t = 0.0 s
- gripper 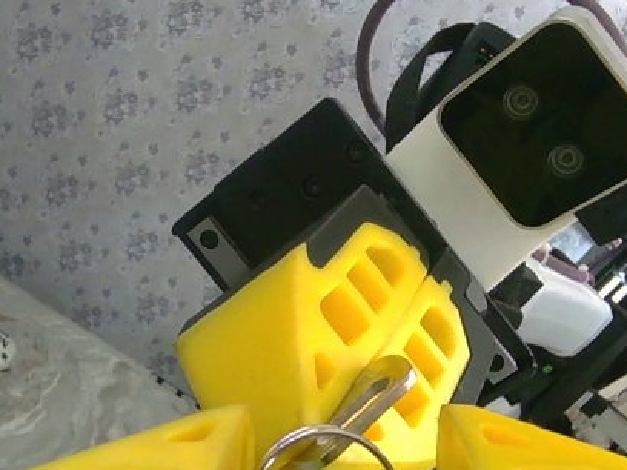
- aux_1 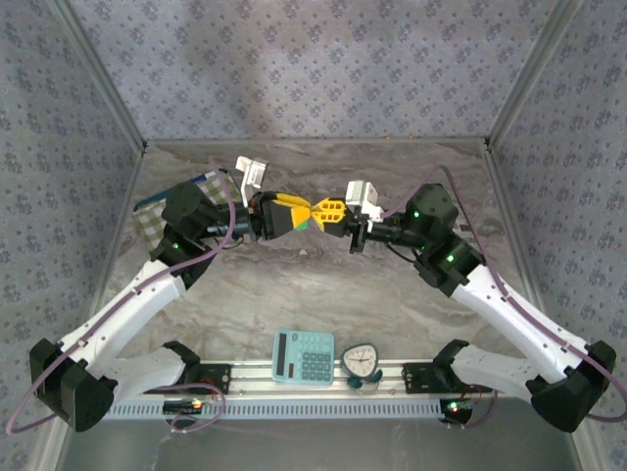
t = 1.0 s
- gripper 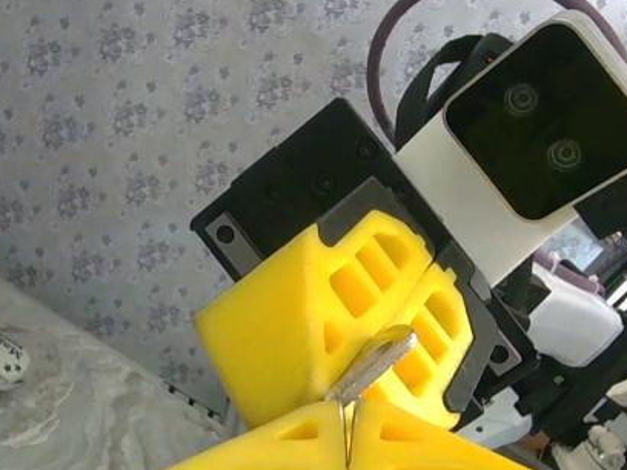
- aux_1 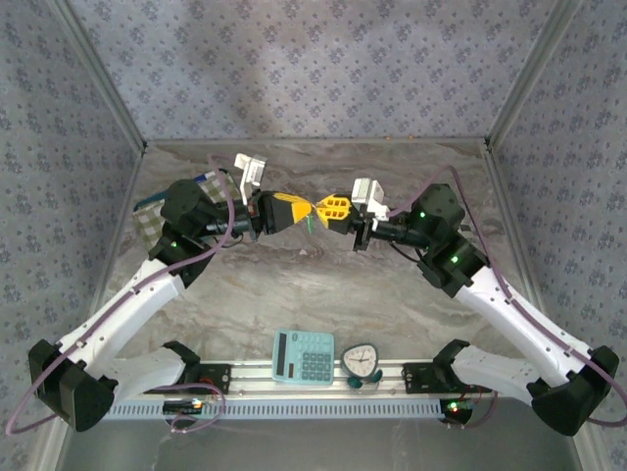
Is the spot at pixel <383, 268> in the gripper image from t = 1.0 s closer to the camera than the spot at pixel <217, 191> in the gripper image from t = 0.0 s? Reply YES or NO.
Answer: YES
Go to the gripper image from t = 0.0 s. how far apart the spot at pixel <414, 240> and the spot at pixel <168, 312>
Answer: 0.686m
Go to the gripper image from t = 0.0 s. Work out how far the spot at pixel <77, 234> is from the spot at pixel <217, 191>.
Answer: 0.640m
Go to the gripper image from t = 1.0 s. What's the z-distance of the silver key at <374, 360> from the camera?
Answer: 0.105m
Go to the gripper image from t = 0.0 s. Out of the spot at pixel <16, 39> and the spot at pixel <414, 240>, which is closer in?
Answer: the spot at pixel <414, 240>
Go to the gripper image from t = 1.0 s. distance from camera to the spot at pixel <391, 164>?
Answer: 0.169m
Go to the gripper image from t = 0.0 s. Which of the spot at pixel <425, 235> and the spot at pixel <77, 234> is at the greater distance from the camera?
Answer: the spot at pixel <77, 234>
